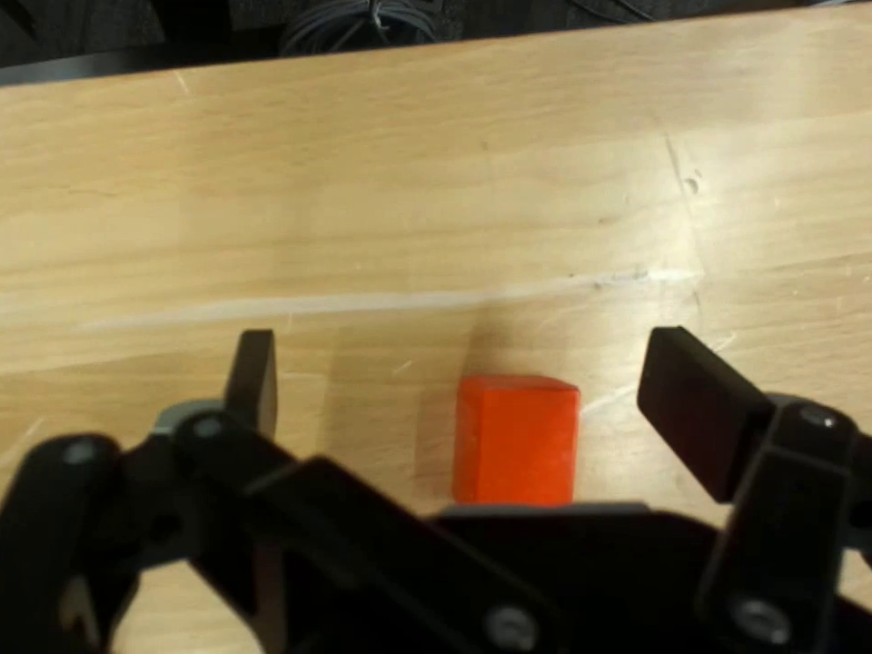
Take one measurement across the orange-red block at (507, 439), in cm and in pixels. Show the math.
Physical span ≈ 3.2 cm
Edges: (455, 437), (577, 443)
Span in the image = √((577 - 455)² + (443 - 437)²) = 122 px
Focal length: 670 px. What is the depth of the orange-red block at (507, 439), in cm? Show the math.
Depth = focal length · physical span / span in the image = 670 · 3.2 / 122 = 17.6 cm
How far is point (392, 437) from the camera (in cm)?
19.1
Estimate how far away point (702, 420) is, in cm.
13.6
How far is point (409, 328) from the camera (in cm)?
19.0
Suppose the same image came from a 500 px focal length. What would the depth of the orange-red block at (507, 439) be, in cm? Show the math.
Depth = focal length · physical span / span in the image = 500 · 3.2 / 122 = 13.1 cm
